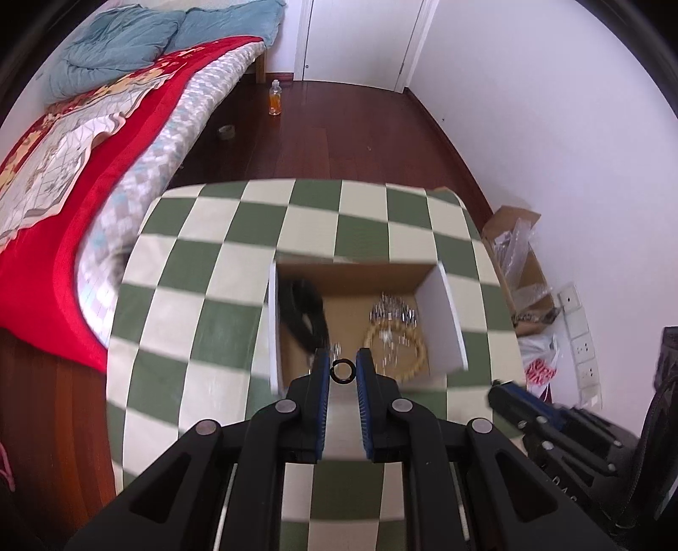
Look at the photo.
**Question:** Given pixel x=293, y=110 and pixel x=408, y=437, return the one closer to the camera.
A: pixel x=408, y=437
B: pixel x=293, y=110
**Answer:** A

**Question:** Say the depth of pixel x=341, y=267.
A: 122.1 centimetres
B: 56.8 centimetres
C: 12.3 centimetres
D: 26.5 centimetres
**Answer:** D

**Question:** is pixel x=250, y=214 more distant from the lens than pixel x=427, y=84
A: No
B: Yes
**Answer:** A

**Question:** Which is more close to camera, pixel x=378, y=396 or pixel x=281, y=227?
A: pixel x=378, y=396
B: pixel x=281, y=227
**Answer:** A

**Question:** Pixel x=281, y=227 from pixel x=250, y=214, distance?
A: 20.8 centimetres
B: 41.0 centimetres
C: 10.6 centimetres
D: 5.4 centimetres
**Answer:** D

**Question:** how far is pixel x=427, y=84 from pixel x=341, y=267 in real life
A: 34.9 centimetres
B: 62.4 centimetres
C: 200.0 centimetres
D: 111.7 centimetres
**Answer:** C

